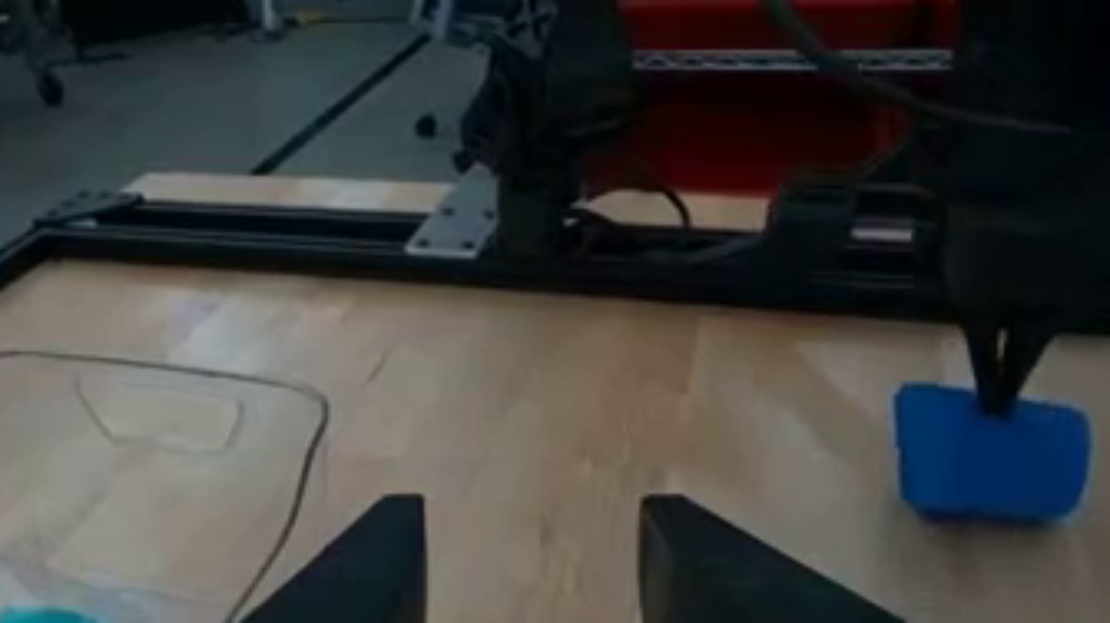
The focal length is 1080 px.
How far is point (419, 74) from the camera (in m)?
4.13
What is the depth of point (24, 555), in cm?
49.2
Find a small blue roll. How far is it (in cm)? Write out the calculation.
Position in the image: (989, 468)
Opposite edges: (900, 450), (1088, 459)
Apparent span = √((1088 - 900)² + (459 - 450)²) = 188 px
Actual span ≈ 7.6 cm
Depth = focal length · actual span / apparent span = 1080 · 7.6 / 188 = 43.7 cm
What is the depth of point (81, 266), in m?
0.78
